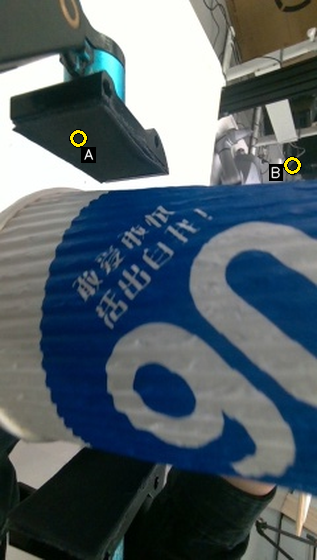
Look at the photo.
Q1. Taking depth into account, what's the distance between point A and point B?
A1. 4315 mm

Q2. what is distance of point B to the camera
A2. 3723 mm

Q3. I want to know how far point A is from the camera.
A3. 69 mm

